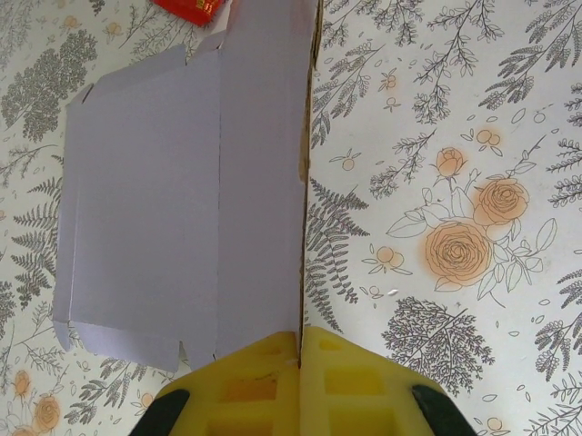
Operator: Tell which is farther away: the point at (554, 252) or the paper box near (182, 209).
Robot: The paper box near (182, 209)
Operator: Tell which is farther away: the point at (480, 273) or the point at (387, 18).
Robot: The point at (387, 18)
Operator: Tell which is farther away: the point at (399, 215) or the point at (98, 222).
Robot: The point at (98, 222)
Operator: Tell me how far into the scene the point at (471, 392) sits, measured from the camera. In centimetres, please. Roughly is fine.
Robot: ~21 cm
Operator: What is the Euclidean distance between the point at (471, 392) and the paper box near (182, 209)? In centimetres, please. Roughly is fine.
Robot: ~22 cm
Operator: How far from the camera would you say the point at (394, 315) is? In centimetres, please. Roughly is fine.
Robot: ~23 cm
